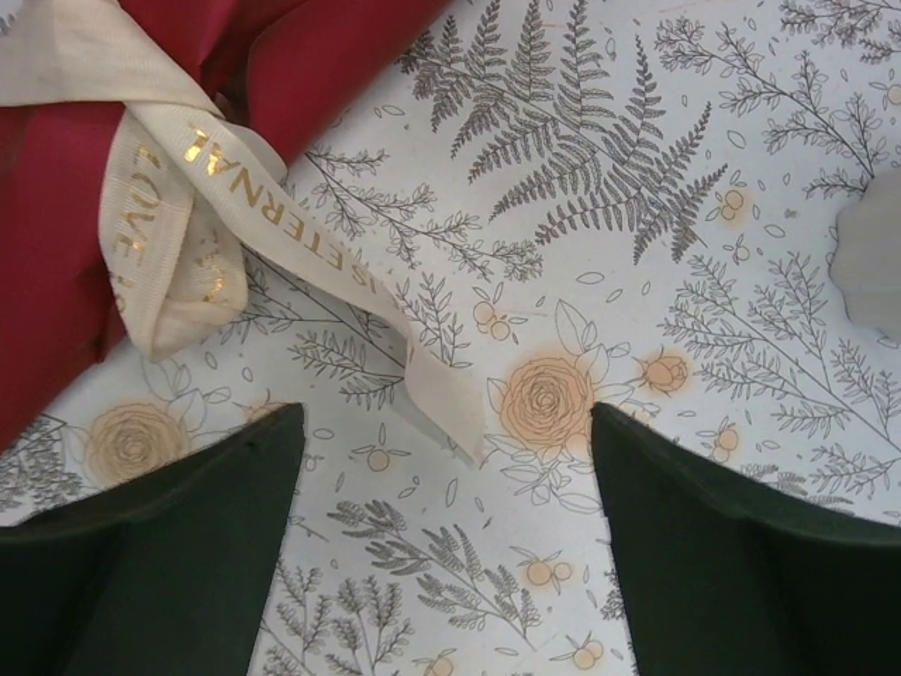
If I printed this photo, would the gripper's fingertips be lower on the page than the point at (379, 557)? No
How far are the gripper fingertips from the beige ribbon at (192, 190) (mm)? Approx. 100 mm
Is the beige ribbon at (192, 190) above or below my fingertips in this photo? Above
